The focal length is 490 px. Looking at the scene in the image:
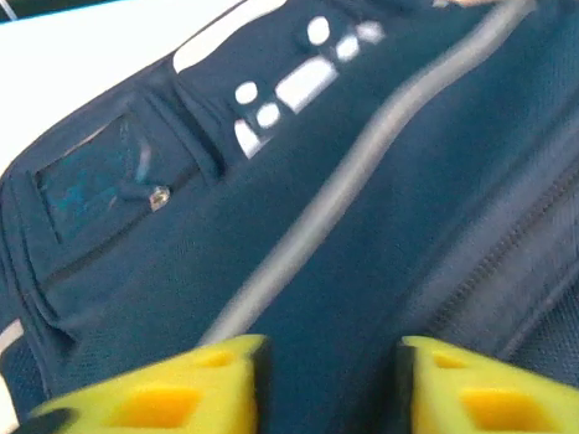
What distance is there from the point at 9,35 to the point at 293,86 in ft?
1.024

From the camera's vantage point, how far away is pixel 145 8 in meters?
0.484

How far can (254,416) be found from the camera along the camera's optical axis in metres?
0.082

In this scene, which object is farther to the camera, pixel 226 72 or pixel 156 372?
pixel 226 72

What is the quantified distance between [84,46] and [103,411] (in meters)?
0.474

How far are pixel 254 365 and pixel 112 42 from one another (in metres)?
0.460

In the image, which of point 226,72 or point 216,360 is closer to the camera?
point 216,360

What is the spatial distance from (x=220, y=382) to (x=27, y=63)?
484mm

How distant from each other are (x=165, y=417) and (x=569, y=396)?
0.059 m

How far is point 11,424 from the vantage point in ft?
1.066

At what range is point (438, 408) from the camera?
6.5cm

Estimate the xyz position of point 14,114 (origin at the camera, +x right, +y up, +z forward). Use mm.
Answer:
(-242, 90, 436)

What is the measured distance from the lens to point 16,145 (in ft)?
1.381

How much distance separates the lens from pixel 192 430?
0.063m

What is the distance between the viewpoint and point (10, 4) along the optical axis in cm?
47.6

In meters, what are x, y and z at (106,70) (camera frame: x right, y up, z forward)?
(-0.170, 0.136, 0.452)

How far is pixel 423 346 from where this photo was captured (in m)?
0.084

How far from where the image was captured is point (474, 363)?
7.7 cm

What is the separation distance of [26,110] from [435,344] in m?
0.451

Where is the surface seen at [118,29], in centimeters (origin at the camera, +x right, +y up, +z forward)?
(-16.8, 18.4, 47.5)
